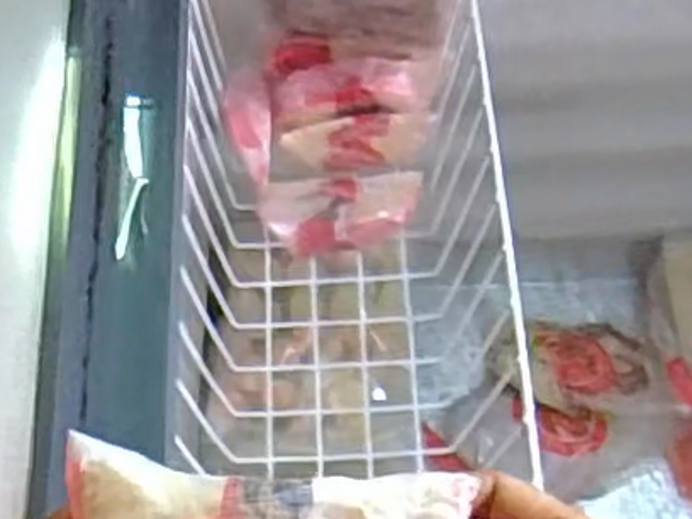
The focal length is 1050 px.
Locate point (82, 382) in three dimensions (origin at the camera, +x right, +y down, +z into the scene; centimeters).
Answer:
(-14.4, 6.7, 56.3)

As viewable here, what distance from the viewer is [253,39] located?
87.2 centimetres

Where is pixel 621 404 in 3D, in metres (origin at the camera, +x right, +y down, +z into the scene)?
(0.336, 0.179, 1.296)

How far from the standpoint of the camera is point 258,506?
13.16 inches

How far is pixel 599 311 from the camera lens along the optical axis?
1.435 meters

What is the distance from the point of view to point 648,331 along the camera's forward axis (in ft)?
4.355

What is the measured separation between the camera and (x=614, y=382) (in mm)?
1293

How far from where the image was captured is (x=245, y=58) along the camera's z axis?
87.9cm

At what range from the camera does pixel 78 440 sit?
343mm

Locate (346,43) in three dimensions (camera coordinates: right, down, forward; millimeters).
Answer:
(0, -169, 841)

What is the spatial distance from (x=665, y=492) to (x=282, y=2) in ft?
2.604

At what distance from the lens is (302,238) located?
848 millimetres

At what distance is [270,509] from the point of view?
0.334 m
